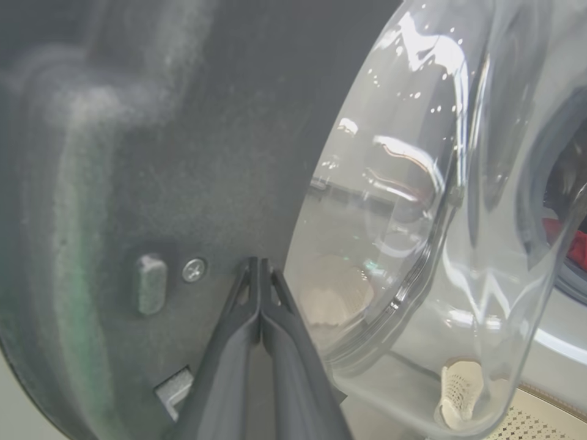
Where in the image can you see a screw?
[194,269]

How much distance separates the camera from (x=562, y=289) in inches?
16.07

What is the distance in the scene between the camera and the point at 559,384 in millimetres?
435

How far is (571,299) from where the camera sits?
40.7 centimetres

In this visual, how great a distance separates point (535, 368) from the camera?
44.6 centimetres
